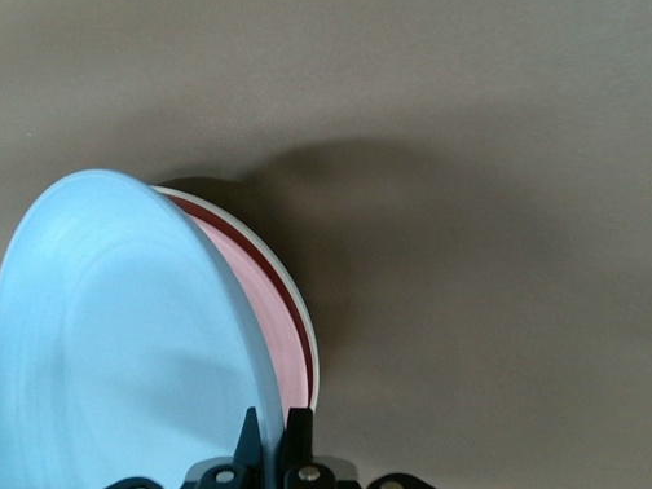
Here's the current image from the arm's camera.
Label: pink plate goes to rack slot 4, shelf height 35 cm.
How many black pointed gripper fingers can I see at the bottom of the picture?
There are two black gripper fingers.
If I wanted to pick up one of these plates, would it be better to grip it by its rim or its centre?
Rim
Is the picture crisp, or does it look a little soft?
A little soft
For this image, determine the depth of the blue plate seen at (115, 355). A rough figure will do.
9 inches
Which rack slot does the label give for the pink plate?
The label says the pink plate goes in rack slot 4.
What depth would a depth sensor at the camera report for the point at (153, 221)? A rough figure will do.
7 inches
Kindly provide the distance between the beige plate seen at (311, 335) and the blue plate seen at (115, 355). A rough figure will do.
4 inches
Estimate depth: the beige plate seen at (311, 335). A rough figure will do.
10 inches
